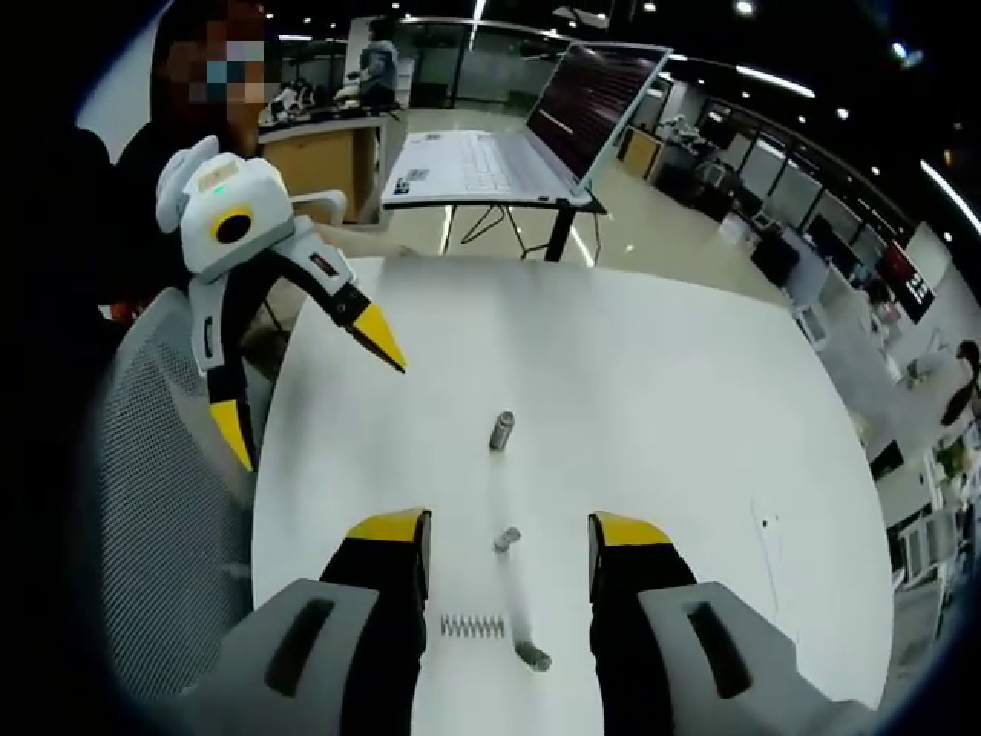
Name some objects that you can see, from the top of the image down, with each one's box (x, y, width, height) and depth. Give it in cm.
- silver laptop: [382, 43, 289, 164], 49.8 cm
- wooden desk: [259, 117, 146, 110], 148.7 cm
- wooden desk: [621, 127, 41, 52], 373.0 cm
- small metal cylinder: [489, 411, 26, 41], 28.1 cm
- small metal cylinder: [494, 527, 27, 27], 21.2 cm
- metal spring: [441, 615, 65, 24], 20.5 cm

